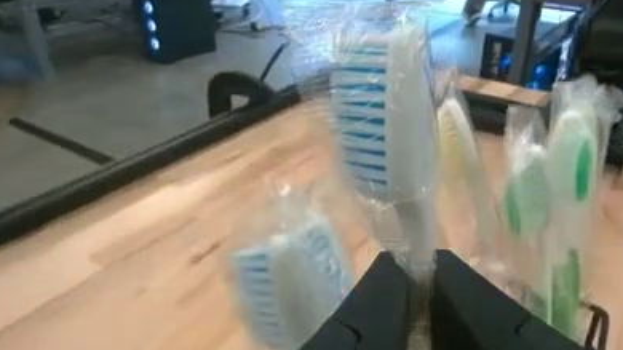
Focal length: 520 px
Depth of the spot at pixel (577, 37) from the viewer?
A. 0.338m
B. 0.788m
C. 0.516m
C

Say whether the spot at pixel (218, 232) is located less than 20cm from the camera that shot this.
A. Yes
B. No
B

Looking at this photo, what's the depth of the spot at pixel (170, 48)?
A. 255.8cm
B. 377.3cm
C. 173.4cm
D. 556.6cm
B

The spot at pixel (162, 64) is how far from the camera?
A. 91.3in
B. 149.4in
B

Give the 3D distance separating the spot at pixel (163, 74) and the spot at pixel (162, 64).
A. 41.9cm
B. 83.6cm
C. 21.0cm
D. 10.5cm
C

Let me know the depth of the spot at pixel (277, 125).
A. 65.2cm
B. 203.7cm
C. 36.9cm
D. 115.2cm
A

